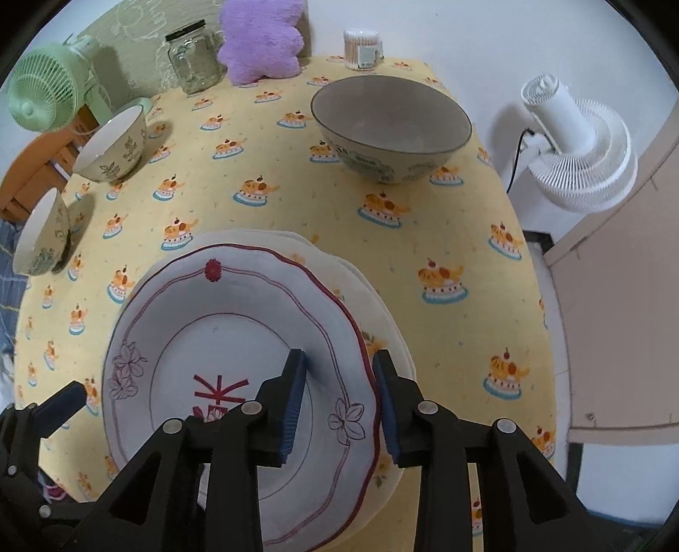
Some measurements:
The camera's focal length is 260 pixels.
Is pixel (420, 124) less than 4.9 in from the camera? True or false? False.
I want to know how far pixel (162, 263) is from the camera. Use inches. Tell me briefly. Approximately 5.6 in.
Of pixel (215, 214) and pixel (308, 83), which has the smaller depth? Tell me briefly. Pixel (215, 214), I think.
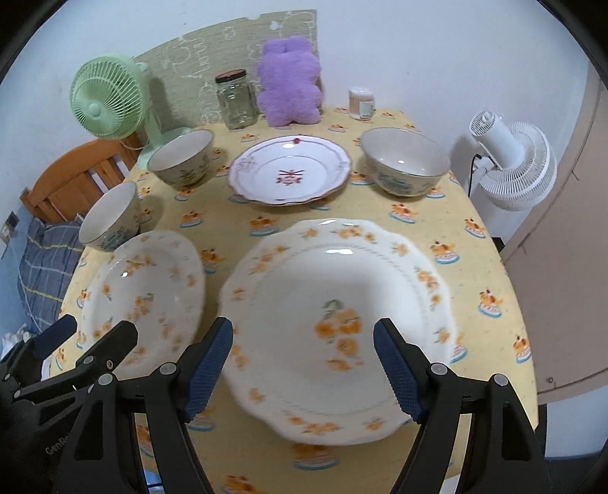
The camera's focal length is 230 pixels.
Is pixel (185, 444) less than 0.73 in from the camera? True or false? False.
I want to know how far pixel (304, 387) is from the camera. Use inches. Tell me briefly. Approximately 7.0 in.
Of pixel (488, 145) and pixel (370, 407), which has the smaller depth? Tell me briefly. Pixel (370, 407), I think.
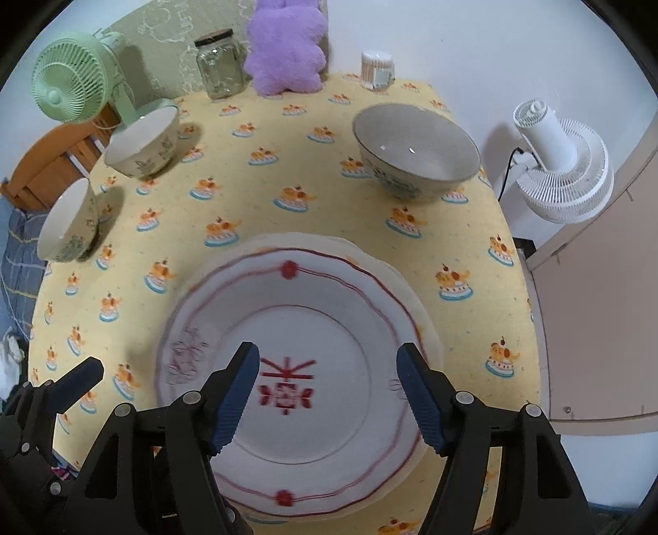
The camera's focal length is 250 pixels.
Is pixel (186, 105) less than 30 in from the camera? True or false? True.
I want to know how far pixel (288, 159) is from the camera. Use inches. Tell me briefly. Approximately 10.9 in.
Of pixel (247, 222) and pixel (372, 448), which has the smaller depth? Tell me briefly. Pixel (372, 448), I think.
